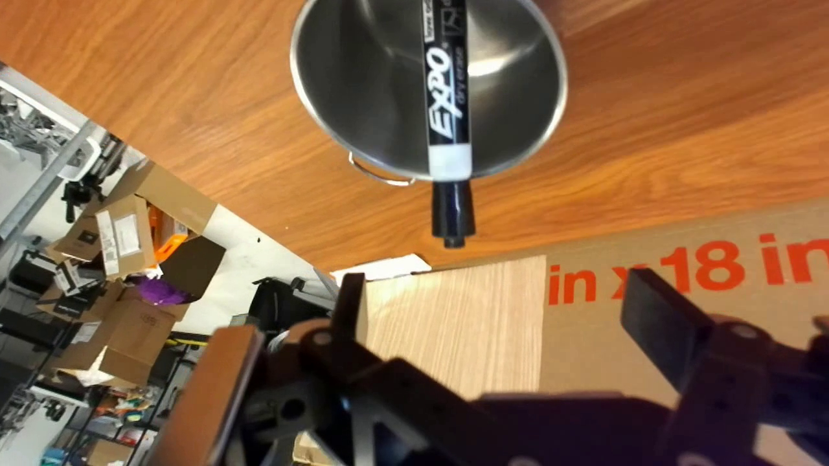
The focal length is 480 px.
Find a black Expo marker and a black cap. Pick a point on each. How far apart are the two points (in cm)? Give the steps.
Black Expo marker: pixel (456, 102), depth: about 18.1 cm
Black cap: pixel (453, 212), depth: about 19.2 cm
Difference in the image plane: about 4.2 cm
Depth difference = 19.2 - 18.1 = 1.1 cm
Distance = sqrt(difference in the image plane^2 + depth difference^2) = sqrt(4.2^2 + 1.1^2) = 4.3 cm
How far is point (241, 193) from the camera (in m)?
0.402
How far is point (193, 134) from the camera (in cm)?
34.7
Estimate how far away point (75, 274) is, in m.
2.083
